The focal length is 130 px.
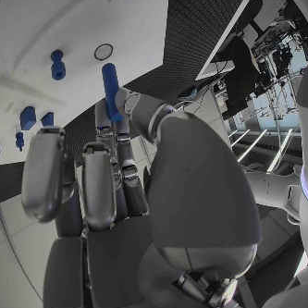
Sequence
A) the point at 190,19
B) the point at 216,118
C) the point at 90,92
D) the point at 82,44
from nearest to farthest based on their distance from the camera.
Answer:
the point at 82,44 < the point at 190,19 < the point at 90,92 < the point at 216,118

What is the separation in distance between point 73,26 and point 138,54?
0.335 feet

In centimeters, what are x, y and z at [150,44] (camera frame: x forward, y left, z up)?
(14.8, 0.5, 12.2)

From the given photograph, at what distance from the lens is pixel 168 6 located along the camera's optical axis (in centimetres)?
10.1

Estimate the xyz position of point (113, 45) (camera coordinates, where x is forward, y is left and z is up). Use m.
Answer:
(0.115, 0.046, 0.098)

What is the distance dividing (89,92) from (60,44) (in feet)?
0.335

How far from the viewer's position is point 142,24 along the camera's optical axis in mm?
109

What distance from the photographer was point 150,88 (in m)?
0.311

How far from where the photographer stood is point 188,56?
0.782 feet

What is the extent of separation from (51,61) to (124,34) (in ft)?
0.264

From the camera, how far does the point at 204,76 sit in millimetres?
464

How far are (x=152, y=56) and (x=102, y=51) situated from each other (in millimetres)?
93

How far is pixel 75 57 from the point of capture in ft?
0.318

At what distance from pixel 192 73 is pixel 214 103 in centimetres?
111.3

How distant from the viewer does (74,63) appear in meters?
0.102

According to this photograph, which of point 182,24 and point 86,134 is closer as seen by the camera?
point 182,24

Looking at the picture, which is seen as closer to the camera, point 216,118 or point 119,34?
point 119,34

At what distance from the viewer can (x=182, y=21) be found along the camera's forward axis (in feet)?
0.441

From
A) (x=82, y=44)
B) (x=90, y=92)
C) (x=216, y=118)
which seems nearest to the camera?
(x=82, y=44)

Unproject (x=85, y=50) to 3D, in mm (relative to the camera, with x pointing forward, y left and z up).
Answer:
(97, 70, 84)

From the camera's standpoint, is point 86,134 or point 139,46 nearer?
point 139,46

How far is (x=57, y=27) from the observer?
58 millimetres

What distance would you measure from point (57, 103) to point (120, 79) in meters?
0.106
